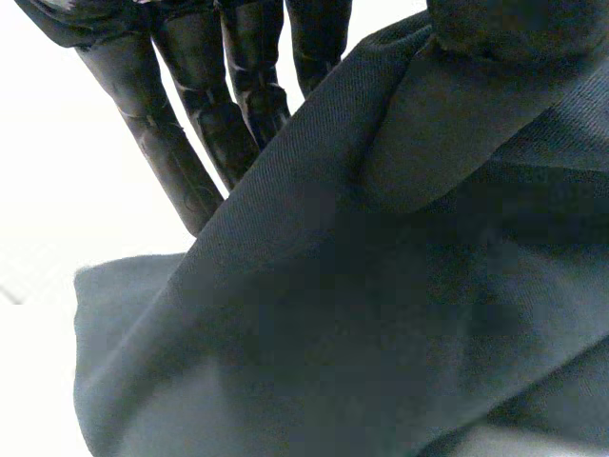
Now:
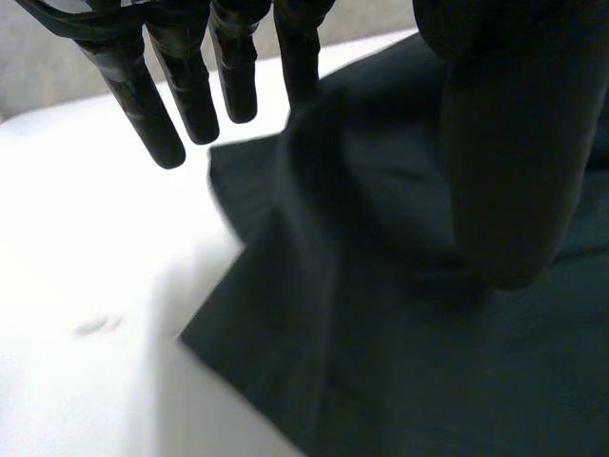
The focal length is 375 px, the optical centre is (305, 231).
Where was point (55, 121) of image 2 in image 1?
[70, 296]
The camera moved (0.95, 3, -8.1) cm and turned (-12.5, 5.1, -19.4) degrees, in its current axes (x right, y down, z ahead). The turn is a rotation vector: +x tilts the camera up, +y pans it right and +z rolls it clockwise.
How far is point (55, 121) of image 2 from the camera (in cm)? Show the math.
In image 1: (70, 296)
Lens distortion: small
Without the rotation = (70, 296) rotated by (12.5, -5.1, 19.4) degrees = (24, 123)
Shift in x = 24 - 55 = -31 px
Pixels from centre = 24 - 305 = -281 px
Depth = (focal length * move right - pixels from centre * move ahead) / shift = (375 * 0.95 - (-281) * (-8.1)) / (-31) = (356.25 - 2276.1) / (-31) = -1919.85 / (-31) = 61.9 cm
